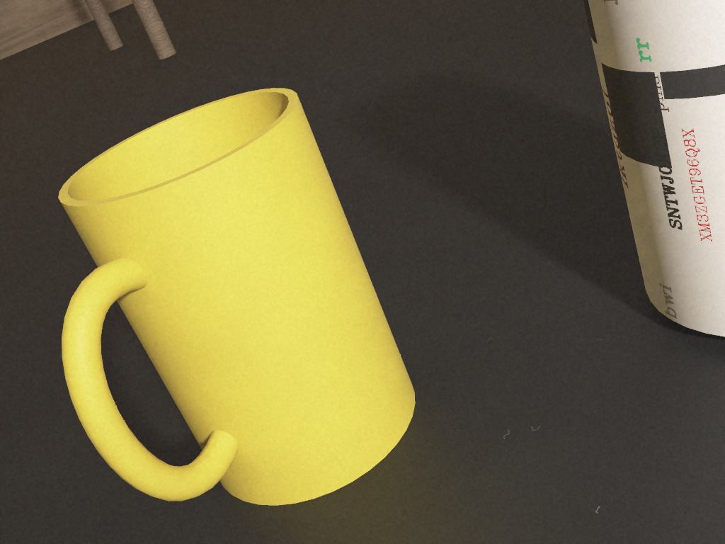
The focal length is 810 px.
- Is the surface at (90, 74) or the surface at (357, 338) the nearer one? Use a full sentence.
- Of the surface at (90, 74) and the surface at (357, 338), the shallower in depth is the surface at (357, 338).
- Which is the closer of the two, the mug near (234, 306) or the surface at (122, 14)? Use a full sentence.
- Between the mug near (234, 306) and the surface at (122, 14), the one more in the foreground is the mug near (234, 306).
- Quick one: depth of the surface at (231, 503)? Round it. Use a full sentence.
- In this image, the depth of the surface at (231, 503) is roughly 27 centimeters.
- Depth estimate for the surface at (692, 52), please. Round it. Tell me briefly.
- The depth at the surface at (692, 52) is 21 centimeters.
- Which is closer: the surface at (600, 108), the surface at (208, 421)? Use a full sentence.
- Looking at the surface at (600, 108) and the surface at (208, 421), what sits nearer the lens is the surface at (208, 421).
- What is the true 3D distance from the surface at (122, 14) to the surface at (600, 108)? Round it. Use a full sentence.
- From the surface at (122, 14) to the surface at (600, 108) it is 196 centimeters.
